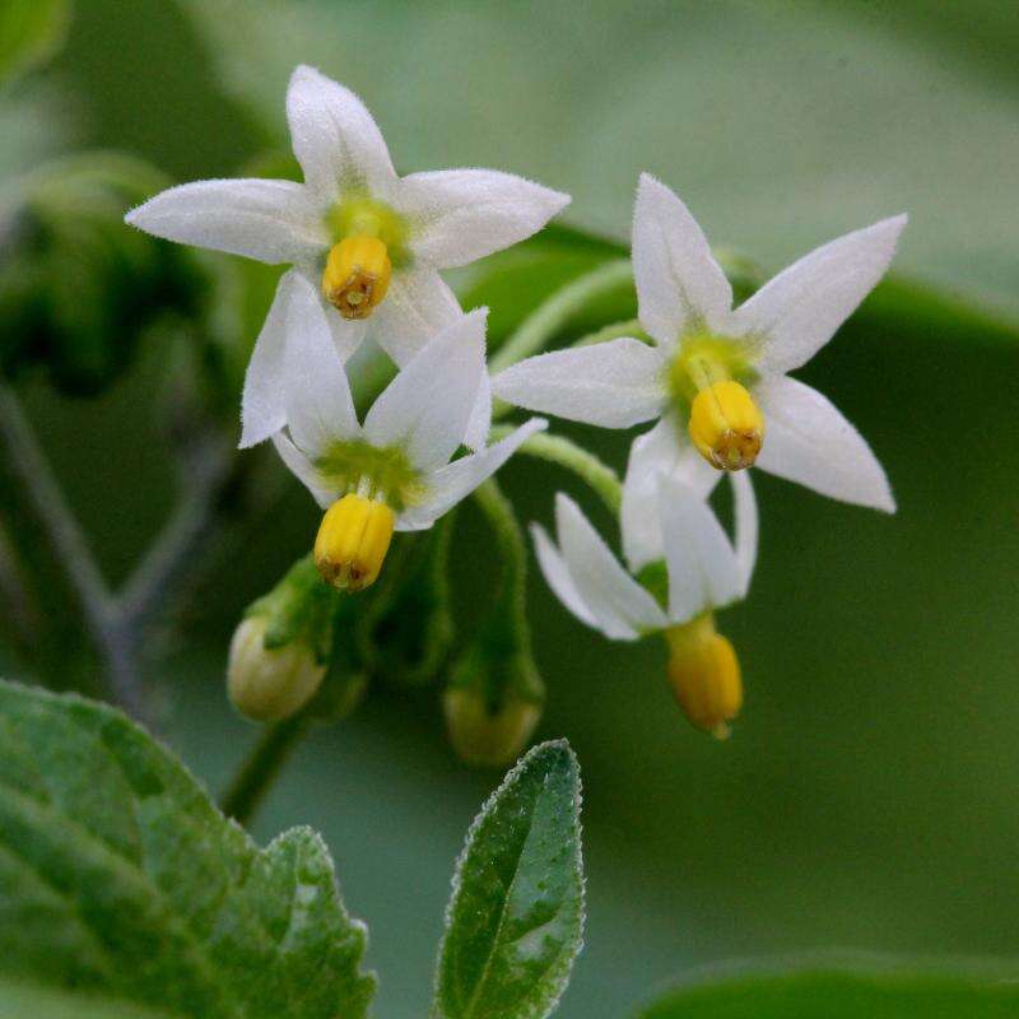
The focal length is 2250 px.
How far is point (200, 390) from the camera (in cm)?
6.9
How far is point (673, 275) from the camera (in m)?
0.047
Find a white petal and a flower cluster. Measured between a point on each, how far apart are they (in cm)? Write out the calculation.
White petal: at (238, 218), depth ≈ 4.7 cm
Flower cluster: at (452, 391), depth ≈ 4.5 cm
Difference in the image plane ≈ 0.6 cm
Depth difference = 4.7 − 4.5 = 0.2 cm
Total distance = √(difference in the image plane² + depth difference²) = √(0.6² + 0.2²) = 0.6 cm
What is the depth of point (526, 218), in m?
0.046
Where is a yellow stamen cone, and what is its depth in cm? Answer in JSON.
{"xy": [353, 541], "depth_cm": 4.6}
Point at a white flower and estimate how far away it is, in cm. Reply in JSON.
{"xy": [352, 238], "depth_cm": 4.8}
